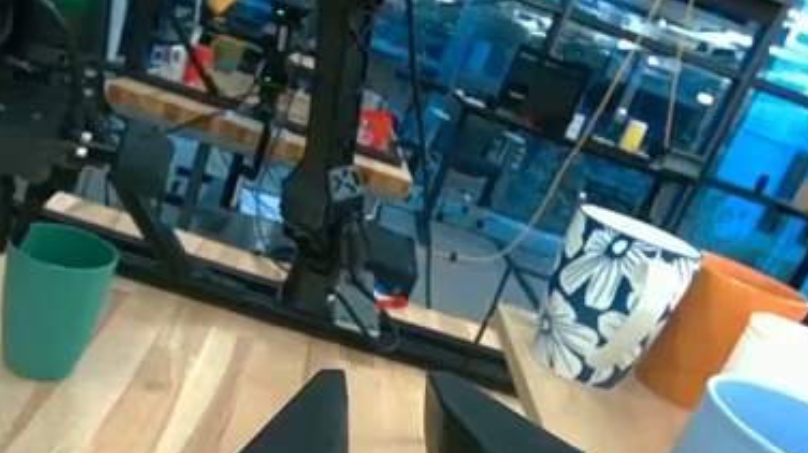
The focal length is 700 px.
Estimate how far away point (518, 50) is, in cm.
480.0
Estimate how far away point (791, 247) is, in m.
4.619
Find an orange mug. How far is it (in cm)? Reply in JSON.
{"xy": [733, 293], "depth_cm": 45.2}
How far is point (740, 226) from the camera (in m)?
4.707
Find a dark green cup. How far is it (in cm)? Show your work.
Location: (35, 357)
Endpoints: (25, 377), (71, 229)
Span in pixels = √((71 - 25)² + (377 - 229)²) = 155 px
Physical span ≈ 11.6 cm
Distance from the camera = focal length × physical span / span in pixels = 700 × 11.6 / 155 = 52.4 cm
